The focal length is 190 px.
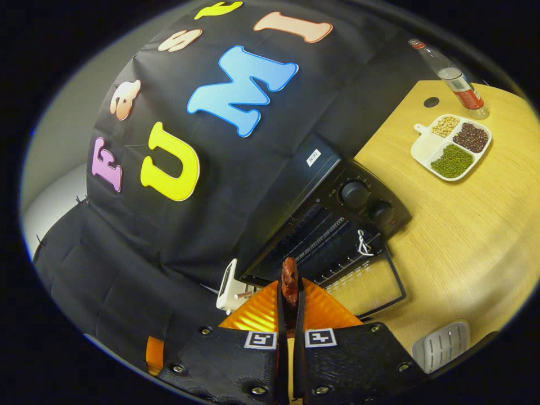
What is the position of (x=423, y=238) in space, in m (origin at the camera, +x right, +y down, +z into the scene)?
(0.244, 0.065, 0.208)

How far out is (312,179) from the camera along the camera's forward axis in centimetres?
24.3

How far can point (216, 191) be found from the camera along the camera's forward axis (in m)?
0.71

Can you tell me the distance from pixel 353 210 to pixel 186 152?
631 mm

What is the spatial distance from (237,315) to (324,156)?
0.795 ft

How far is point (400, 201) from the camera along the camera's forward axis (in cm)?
23.1

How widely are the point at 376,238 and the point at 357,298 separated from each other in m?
0.13

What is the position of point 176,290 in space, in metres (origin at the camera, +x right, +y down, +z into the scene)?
(-0.591, 0.602, 0.885)

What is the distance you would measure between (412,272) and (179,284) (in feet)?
3.66

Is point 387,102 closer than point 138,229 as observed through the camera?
Yes

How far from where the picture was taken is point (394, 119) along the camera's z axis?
41.6cm

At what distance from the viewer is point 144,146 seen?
629 millimetres

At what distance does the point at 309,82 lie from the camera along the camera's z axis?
439 millimetres

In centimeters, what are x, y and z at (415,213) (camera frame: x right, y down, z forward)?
(25.7, 2.1, 24.6)

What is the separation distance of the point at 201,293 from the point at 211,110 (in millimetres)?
1033

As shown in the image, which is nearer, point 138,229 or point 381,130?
point 381,130

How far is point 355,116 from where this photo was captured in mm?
471

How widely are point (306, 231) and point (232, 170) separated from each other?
1.253 feet

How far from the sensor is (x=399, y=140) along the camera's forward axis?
1.186 ft

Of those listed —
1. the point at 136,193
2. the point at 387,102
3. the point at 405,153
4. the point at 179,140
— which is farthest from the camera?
the point at 136,193

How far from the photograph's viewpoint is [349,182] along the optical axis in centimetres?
21.8

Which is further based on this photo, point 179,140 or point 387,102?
point 179,140

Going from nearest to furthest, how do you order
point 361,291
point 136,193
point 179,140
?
point 361,291, point 179,140, point 136,193
